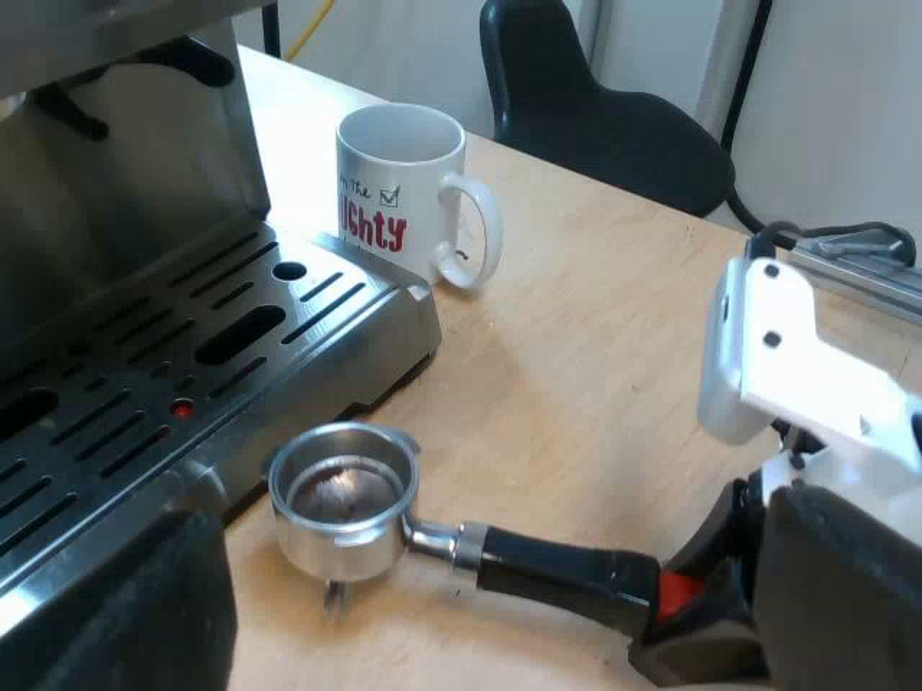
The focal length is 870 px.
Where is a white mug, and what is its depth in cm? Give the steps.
Position in the image: (405, 192)
Opposite edges: (337, 198), (493, 198)
Span in pixels = 493 - 337 = 156 px
Actual span ≈ 10.2 cm
Distance from the camera = focal length · actual span / span in pixels = 870 · 10.2 / 156 = 56.9 cm
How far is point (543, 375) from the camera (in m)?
0.527
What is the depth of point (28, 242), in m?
0.407
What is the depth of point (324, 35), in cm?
159.9
